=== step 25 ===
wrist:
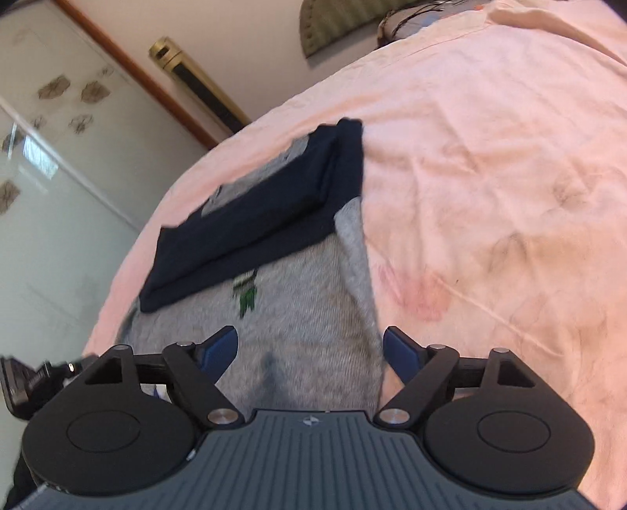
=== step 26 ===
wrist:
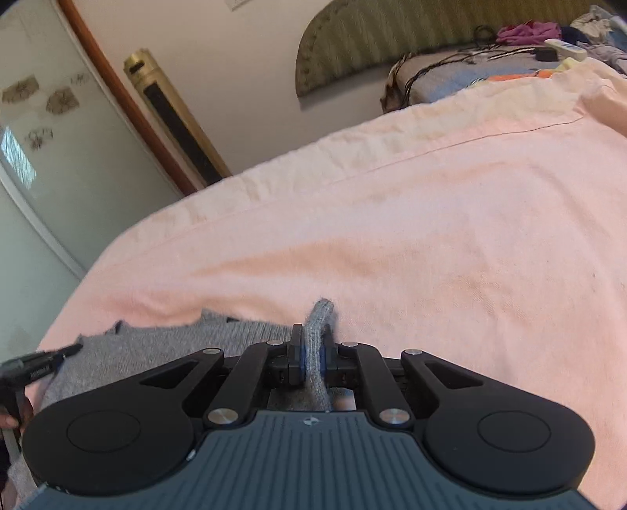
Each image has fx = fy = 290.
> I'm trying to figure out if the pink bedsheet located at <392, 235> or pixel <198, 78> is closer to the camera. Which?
pink bedsheet located at <392, 235>
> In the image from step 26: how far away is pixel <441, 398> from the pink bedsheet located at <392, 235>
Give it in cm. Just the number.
14.0
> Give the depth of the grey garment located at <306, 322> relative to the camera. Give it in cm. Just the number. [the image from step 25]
19.1
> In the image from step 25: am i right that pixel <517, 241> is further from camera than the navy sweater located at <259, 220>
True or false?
false
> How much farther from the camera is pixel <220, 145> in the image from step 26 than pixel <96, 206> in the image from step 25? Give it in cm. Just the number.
35.3
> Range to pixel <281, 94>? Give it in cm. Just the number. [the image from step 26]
106.3
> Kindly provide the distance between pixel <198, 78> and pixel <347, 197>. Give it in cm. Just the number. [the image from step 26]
120.7
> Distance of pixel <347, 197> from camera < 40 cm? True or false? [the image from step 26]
true
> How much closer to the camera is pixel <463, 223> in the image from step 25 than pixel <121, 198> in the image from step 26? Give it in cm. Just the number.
91.8
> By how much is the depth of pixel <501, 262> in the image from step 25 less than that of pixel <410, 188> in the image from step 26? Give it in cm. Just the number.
8.8
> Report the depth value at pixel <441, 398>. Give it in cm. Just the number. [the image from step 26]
6.1
